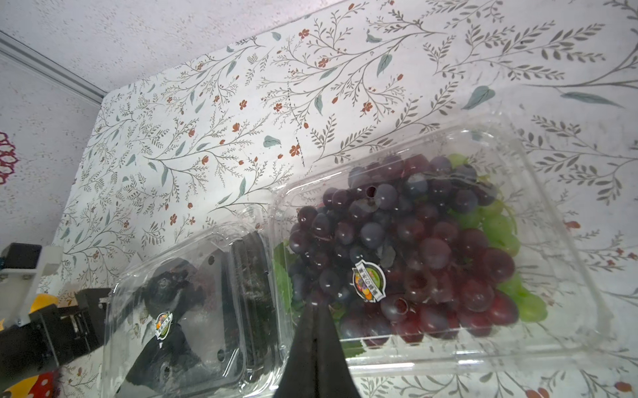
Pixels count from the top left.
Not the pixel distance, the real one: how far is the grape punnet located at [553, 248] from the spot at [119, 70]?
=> ~863 mm
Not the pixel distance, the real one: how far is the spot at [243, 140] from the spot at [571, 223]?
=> ~384 mm
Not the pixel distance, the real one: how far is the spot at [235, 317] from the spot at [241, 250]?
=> ~58 mm
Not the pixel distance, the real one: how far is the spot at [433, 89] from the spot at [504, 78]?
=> ~67 mm
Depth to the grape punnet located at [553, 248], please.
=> ~184 mm
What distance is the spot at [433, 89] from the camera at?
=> ~259 mm
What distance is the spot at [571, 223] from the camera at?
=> ~183 mm
